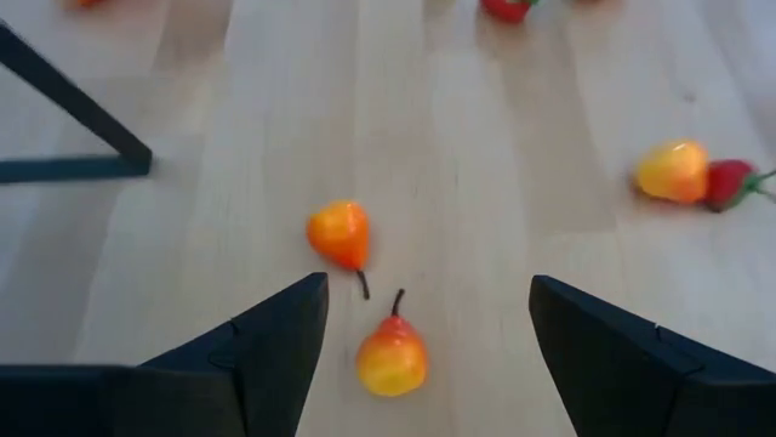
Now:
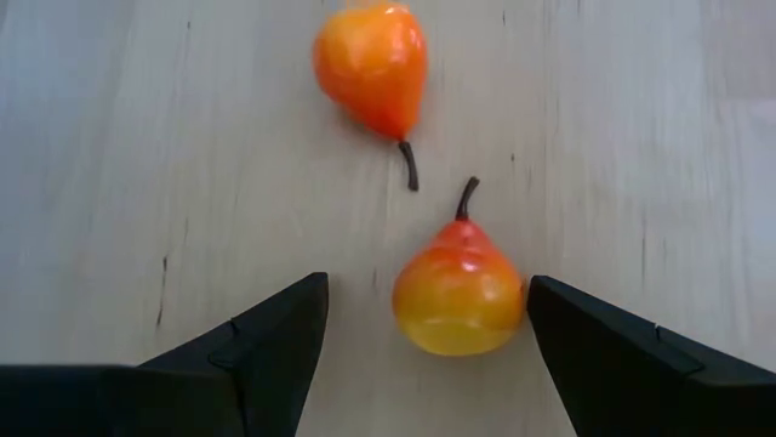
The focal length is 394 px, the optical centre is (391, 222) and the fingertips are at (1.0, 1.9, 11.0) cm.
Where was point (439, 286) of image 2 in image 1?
[382, 354]
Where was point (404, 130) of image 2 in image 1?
[359, 265]
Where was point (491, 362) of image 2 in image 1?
[413, 398]
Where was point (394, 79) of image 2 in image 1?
[351, 240]
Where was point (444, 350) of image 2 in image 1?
[385, 392]
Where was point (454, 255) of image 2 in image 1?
[390, 336]
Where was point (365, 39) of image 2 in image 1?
[335, 221]
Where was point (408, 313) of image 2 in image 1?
[364, 371]
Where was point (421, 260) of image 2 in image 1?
[371, 339]
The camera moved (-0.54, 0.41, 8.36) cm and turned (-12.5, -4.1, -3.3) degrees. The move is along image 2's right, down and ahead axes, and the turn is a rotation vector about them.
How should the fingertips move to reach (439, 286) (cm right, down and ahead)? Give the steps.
In image 1: (382, 354)
Lens distortion: small
Without the rotation = (382, 354) rotated by (12.5, 4.1, 3.3) degrees = (405, 264)
Parallax in x = 405 - 439 = -34 px
Pixels from centre = 405 - 391 = 14 px
Depth = (focal length × move right - pixels from centre × move ahead) / parallax = (394 × (-0.54) - 14 × 8.36) / (-34) = (-212.76 - 117.04) / (-34) = -329.8 / (-34) = 9.7 cm
Right of the camera = (x - centre x) × depth / focal length = (439 - 391) × 9.7 / 394 = 1.2 cm
Down from the camera = (y - centre y) × depth / focal length = (286 - 222) × 9.7 / 394 = 1.6 cm
From the fingertips = (right, down, depth) - fingertips = (1.2, 1.6, 9.7) - (1.0, 1.9, 11.0) = (0.2, -0.3, -1.3) cm
Between the fingers? yes
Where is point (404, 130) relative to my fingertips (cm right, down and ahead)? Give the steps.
In image 1: (359, 265)
Lens distortion: small
Without the rotation = (359, 265) rotated by (12.5, 4.1, 3.3) degrees = (387, 178)
Parallax in y = 178 - 130 = 48 px
Pixels from centre = 178 - 222 = -44 px
Depth = (focal length × move down - pixels from centre × move ahead) / parallax = (394 × 0.41 - (-44) × 8.36) / 48 = (161.54 - (-367.84)) / 48 = 529.38 / 48 = 11.0 cm
Right of the camera = (x - centre x) × depth / focal length = (404 - 391) × 11.0 / 394 = 0.4 cm
Down from the camera = (y - centre y) × depth / focal length = (130 - 222) × 11.0 / 394 = -2.6 cm
From the fingertips = (right, down, depth) - fingertips = (0.4, -2.6, 11.0) - (1.0, 1.9, 11.0) = (-0.6, -4.5, 0.0) cm
Between the fingers? no
